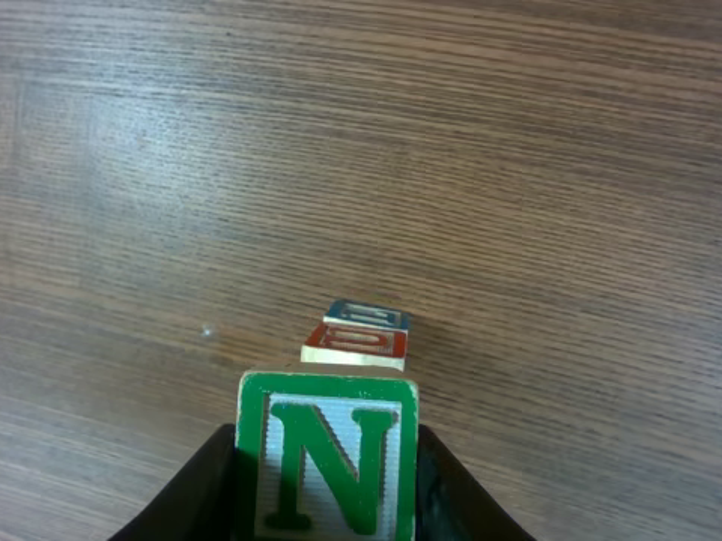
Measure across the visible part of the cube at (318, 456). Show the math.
Real span ≈ 3.0 cm
Endpoints: (238, 456), (415, 456)
Apparent span = 415 − 238 = 177 px
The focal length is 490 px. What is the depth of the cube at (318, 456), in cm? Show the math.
Distance = focal length × real span ÷ apparent span = 490 × 3.0 ÷ 177 = 8.3 cm
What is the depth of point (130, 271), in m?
0.217
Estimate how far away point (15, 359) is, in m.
0.232
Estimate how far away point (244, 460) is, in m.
0.083
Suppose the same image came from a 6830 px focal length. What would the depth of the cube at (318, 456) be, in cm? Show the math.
Distance = focal length × real span ÷ apparent span = 6830 × 3.0 ÷ 177 = 115.8 cm
